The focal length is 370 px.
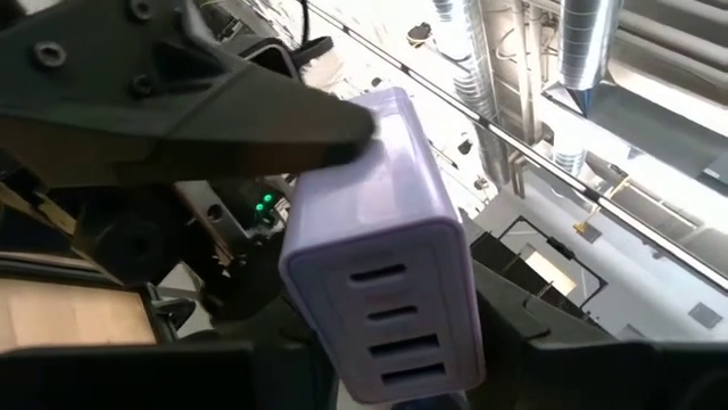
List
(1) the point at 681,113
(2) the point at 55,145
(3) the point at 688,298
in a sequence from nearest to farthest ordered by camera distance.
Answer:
(2) the point at 55,145
(1) the point at 681,113
(3) the point at 688,298

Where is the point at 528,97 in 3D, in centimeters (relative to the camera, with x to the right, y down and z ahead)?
(164.5, -104.5, 364.4)

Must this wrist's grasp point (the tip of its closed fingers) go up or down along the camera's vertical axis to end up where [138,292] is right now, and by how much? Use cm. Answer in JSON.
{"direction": "down", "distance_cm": 12.5}

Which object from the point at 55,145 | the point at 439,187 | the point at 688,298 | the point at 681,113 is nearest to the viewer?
the point at 439,187

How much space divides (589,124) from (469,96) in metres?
1.42

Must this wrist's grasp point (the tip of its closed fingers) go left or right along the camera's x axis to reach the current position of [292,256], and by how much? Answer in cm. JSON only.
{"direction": "left", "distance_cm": 2.1}

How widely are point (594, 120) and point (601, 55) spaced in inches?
22.75

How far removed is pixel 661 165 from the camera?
2.71m

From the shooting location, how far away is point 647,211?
11.604ft

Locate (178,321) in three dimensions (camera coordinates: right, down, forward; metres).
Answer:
(-0.296, 0.191, 0.588)

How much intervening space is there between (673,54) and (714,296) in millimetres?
2545

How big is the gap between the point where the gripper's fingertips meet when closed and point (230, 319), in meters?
0.09

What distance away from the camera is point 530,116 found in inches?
150.11

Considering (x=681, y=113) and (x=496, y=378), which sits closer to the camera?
(x=496, y=378)

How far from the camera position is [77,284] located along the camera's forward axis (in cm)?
51.6

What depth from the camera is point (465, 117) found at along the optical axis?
4401mm

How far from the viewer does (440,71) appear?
4.18 meters

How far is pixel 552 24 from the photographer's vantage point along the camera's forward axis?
3102mm

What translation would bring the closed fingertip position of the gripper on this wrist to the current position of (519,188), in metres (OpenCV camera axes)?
(1.869, -0.190, 4.306)

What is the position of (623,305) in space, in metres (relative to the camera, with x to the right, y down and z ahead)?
(2.687, 1.058, 3.758)

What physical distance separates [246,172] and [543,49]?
3.75m

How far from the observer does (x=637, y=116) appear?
276.6cm

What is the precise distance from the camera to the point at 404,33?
411.0cm

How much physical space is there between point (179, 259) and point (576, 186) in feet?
13.83

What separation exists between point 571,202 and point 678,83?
186.2 cm

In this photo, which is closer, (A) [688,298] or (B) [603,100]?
(B) [603,100]

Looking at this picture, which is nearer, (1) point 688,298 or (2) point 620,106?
(2) point 620,106
